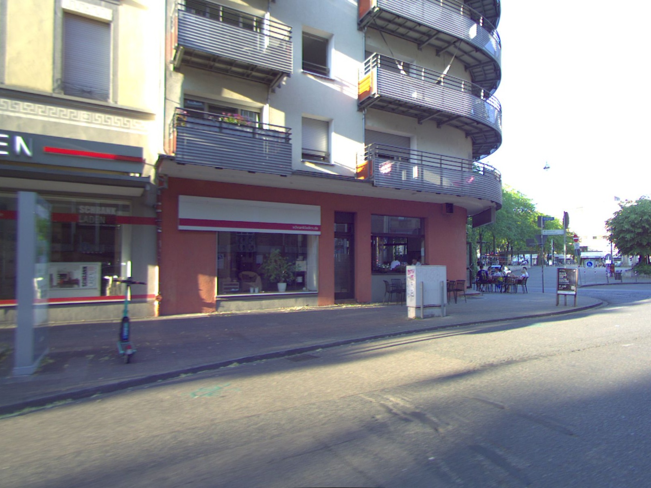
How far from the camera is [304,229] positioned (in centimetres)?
1302

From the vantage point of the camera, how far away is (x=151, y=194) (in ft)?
36.4

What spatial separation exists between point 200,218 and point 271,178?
7.68 ft

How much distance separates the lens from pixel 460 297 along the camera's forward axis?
14879 millimetres

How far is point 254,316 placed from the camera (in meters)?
10.3

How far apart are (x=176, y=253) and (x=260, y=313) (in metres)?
2.88

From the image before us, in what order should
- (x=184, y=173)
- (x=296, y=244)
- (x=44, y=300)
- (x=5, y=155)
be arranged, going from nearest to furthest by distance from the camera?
(x=5, y=155) → (x=44, y=300) → (x=184, y=173) → (x=296, y=244)

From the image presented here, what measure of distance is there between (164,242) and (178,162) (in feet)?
7.13

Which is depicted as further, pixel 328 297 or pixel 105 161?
pixel 328 297

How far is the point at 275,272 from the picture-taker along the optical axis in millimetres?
12966

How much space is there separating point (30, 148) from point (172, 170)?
10.2 feet

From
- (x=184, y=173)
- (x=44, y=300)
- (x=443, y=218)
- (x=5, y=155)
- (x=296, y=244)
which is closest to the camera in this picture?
(x=5, y=155)

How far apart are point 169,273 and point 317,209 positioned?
4940mm

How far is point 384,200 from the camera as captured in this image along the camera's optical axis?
14713mm

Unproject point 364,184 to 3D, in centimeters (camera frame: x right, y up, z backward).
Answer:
(130, 188, -1329)

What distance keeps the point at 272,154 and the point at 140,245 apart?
4.27 metres

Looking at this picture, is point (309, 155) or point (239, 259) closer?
point (309, 155)

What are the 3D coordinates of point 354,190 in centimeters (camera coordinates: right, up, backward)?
(99, 178, -1373)

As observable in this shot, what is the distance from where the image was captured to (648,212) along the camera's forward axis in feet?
117

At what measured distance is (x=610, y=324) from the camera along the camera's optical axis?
29.9 feet

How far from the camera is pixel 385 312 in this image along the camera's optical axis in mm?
10913

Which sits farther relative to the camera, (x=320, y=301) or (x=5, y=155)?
(x=320, y=301)

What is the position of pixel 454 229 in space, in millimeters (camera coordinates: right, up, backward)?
(5334, 582, -16403)
